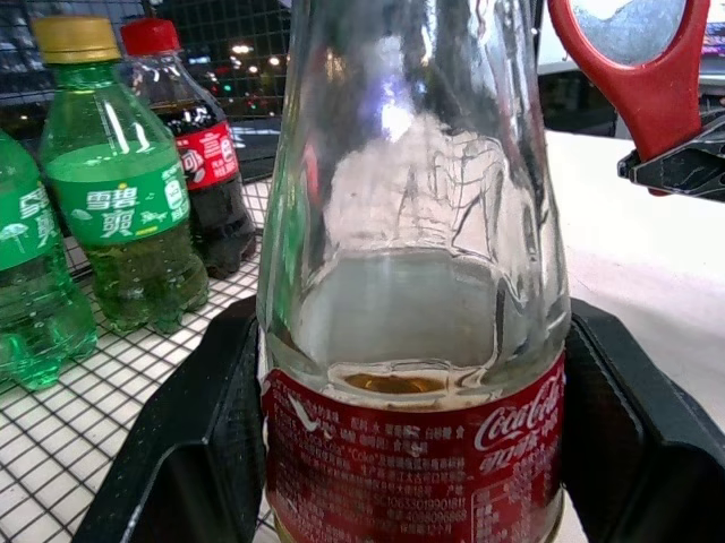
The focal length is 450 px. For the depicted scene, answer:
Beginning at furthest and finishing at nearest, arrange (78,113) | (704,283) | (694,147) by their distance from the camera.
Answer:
(704,283) → (78,113) → (694,147)

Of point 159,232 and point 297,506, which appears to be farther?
point 159,232

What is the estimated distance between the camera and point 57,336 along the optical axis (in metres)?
0.224

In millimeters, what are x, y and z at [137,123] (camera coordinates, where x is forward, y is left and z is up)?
(217, 110, 72)

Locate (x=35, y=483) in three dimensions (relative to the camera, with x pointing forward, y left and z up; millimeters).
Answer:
(174, 129, -84)

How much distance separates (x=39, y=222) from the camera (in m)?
0.201

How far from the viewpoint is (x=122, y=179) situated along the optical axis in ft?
0.683

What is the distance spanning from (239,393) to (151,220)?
184mm

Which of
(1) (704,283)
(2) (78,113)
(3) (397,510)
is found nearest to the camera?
(3) (397,510)

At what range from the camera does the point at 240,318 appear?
0.253ft

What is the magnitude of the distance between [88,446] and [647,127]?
248mm

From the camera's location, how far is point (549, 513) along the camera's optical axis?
6.8cm

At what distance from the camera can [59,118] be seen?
20.4cm

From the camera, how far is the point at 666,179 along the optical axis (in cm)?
14.9

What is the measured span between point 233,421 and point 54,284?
0.658 feet

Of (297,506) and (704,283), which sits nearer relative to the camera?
(297,506)

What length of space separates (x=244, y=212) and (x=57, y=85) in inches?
5.20

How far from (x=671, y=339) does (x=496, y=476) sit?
22.0cm

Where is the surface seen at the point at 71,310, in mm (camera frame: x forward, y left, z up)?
(228, 150, -20)

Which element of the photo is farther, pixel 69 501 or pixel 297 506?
pixel 69 501

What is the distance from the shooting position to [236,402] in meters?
0.066

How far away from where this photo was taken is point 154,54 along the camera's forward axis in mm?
251
